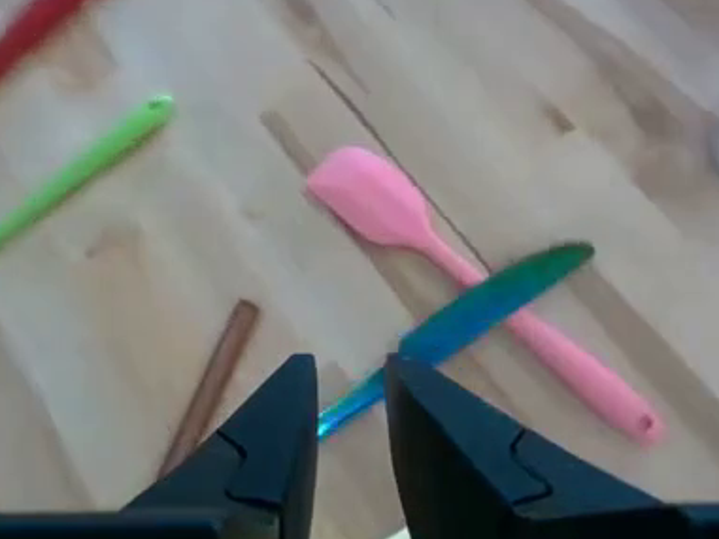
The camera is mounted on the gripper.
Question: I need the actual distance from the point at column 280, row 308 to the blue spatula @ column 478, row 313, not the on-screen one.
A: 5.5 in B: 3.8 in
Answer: B

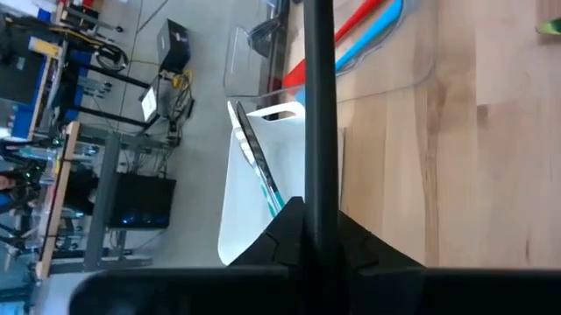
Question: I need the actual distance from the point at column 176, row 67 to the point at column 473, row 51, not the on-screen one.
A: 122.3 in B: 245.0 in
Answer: A

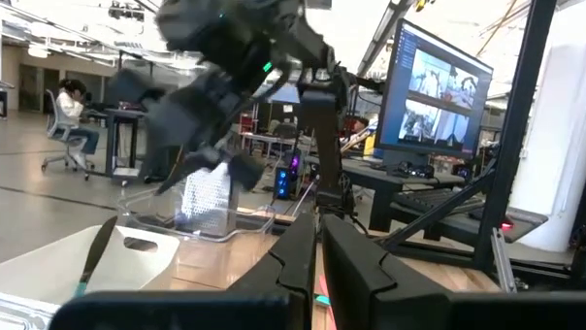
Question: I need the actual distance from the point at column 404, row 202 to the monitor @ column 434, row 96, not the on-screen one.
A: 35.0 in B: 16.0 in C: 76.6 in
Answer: B

